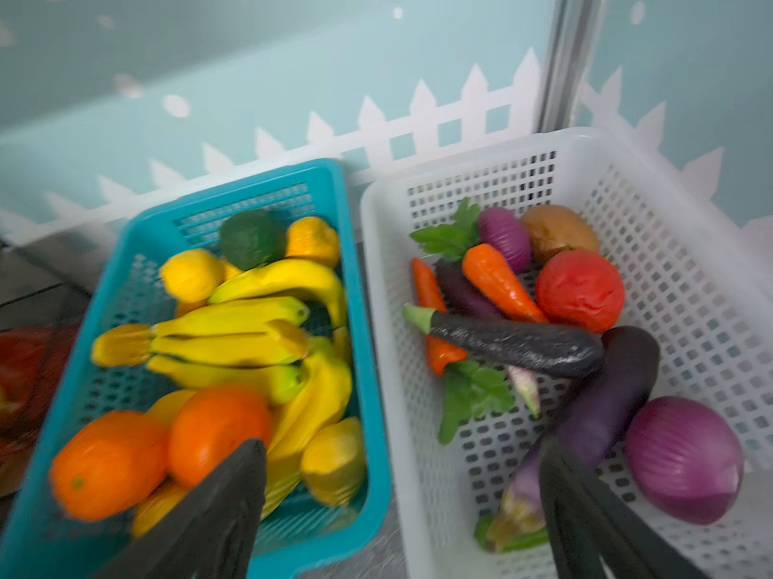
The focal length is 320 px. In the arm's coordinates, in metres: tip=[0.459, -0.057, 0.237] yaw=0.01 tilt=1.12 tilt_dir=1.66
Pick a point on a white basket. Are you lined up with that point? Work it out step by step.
White basket: at (497, 150)
Where the gripper would land if lowered straight down: (432, 501)
Error right in the picture ≈ 0.091 m
Error up in the picture ≈ 0.298 m
Picture right, in the arm's axes = (cos(yaw), sin(yaw)) = (cos(0.01), sin(0.01)) = (1.000, 0.010)
Picture up, in the arm's axes = (-sin(yaw), cos(yaw)) = (-0.010, 1.000)
Move = error right · picture right + error up · picture up = 0.091 · (1.000, 0.010) + 0.298 · (-0.010, 1.000) = (0.088, 0.299) m
Target = tip + move = (0.459, -0.057) + (0.088, 0.299) = (0.547, 0.242) m
Length of the move = √(0.088² + 0.299²) = 0.312 m
Lined up (within 0.02 m)? 0.312 ≥ 0.02, so no
